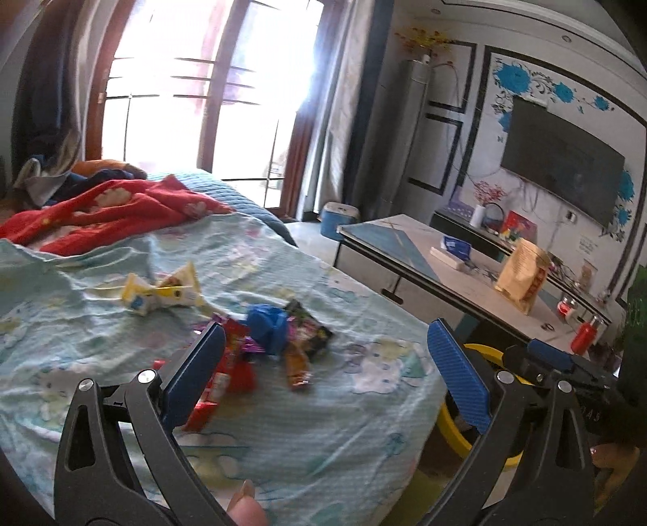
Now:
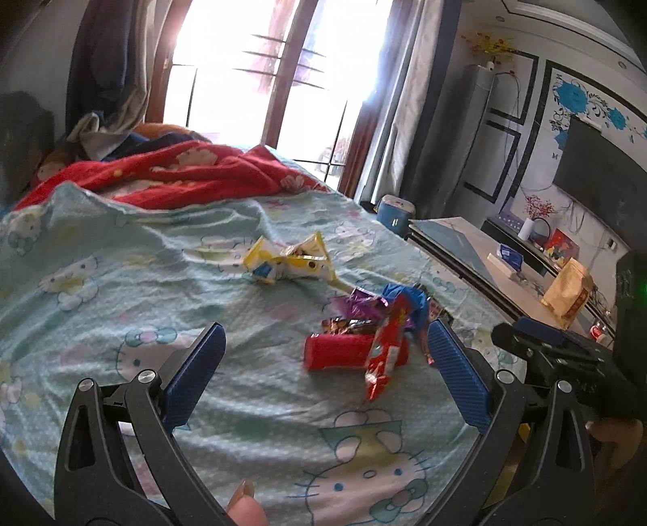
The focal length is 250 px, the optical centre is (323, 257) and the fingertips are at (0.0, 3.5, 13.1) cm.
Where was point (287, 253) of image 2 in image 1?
[159, 285]
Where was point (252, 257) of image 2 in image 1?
[128, 292]
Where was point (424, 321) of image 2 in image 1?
[282, 343]
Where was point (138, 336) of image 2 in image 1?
[49, 364]
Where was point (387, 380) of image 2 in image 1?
[217, 406]
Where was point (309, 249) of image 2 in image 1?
[182, 278]
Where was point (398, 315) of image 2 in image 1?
[232, 341]
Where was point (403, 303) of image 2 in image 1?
[249, 326]
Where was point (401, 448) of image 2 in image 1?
[241, 474]
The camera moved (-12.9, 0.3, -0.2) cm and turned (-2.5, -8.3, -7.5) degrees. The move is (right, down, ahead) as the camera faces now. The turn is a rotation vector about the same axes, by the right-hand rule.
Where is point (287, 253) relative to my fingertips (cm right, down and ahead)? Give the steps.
Same point in image 1: (159, 285)
Lens distortion: too large to triangulate
Depth ~ 29.7 cm
Right of the camera = (x - centre x) * depth / focal length = (287 - 323) * 29.7 / 250 = -4.3 cm
Down from the camera = (y - centre y) * depth / focal length = (253 - 257) * 29.7 / 250 = -0.5 cm
From the fingertips = (right, down, depth) - fingertips = (-4.3, -0.5, 29.7) - (0.0, 3.5, 13.1) = (-4.3, -4.0, 16.6) cm
Between the fingers? no
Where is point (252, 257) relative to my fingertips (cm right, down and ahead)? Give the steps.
Same point in image 1: (128, 292)
Lens distortion: too large to triangulate
Depth ~ 27.4 cm
Right of the camera ~ -8.0 cm
Down from the camera ~ 0.0 cm
From the fingertips = (right, down, depth) - fingertips = (-8.0, 0.0, 27.4) - (0.0, 3.5, 13.1) = (-8.0, -3.5, 14.3) cm
Between the fingers? no
